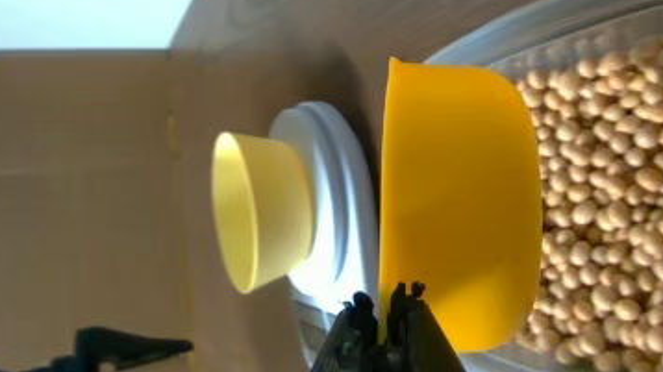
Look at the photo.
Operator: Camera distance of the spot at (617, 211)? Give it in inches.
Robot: 6.9
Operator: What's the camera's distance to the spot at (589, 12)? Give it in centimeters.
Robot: 14.7
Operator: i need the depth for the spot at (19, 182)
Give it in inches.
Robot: 43.8
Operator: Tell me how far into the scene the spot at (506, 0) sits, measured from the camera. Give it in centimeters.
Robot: 27.4
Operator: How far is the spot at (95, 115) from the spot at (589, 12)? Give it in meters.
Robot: 1.149
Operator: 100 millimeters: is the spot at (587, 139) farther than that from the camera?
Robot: yep
